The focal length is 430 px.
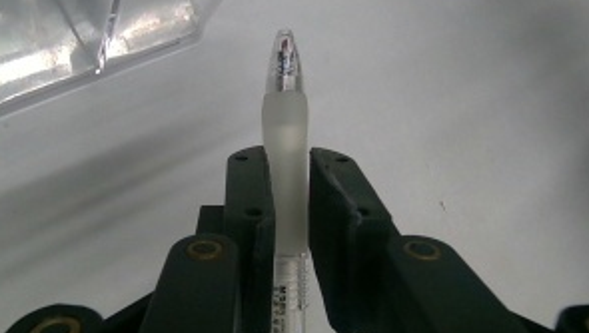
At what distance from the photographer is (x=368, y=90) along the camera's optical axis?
19.0 cm

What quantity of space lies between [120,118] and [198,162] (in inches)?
1.13

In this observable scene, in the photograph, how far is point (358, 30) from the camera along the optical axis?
0.637ft

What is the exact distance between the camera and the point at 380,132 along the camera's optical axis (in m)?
0.189

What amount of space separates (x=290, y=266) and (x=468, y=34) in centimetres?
18.5

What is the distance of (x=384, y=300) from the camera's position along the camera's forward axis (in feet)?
0.258

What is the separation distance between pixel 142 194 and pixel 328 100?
0.084 meters

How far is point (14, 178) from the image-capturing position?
0.116 metres

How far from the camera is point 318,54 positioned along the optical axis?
0.591 ft

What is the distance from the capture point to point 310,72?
17.6cm

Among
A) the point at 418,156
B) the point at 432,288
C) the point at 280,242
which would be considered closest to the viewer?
the point at 432,288

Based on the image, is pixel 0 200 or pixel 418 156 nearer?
pixel 0 200

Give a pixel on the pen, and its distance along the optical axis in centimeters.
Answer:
[288,272], 9.6 centimeters

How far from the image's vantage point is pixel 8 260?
0.113 meters

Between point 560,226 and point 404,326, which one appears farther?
point 560,226

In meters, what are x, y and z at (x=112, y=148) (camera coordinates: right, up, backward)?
(-0.057, 0.006, -0.132)

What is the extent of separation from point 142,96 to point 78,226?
0.046 metres

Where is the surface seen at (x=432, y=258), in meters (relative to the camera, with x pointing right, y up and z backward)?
(0.023, -0.015, -0.074)
